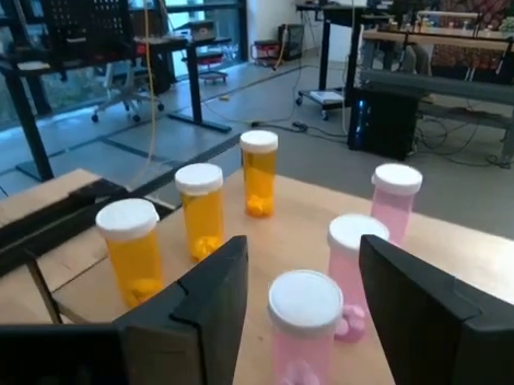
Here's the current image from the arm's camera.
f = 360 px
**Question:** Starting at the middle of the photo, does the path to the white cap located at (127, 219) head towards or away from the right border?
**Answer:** away from

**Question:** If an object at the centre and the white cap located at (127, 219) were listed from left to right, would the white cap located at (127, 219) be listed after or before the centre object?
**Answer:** before

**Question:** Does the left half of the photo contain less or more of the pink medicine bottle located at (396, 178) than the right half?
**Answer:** less

